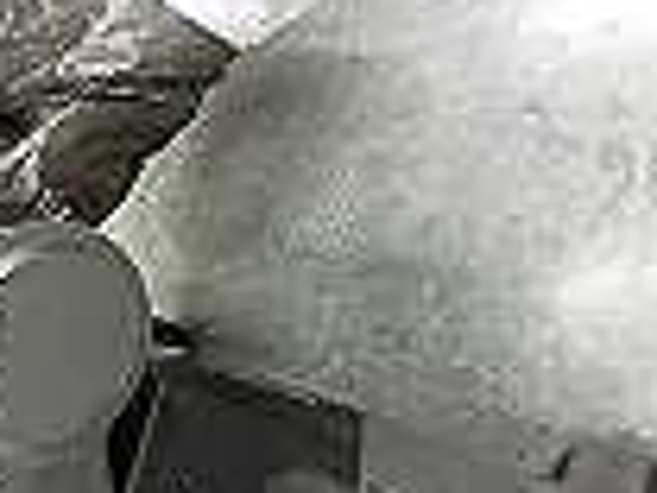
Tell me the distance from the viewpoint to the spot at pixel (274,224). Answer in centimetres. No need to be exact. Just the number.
76
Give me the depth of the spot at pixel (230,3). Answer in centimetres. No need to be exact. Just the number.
44
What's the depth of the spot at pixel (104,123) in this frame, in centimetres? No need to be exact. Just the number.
48
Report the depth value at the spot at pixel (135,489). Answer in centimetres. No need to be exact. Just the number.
54
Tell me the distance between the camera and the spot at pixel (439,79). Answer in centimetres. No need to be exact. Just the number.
64
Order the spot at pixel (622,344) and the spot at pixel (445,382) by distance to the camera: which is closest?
spot at pixel (622,344)
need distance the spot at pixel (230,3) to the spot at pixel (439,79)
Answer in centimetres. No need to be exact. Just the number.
28
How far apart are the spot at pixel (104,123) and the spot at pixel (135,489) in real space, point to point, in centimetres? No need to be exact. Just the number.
35
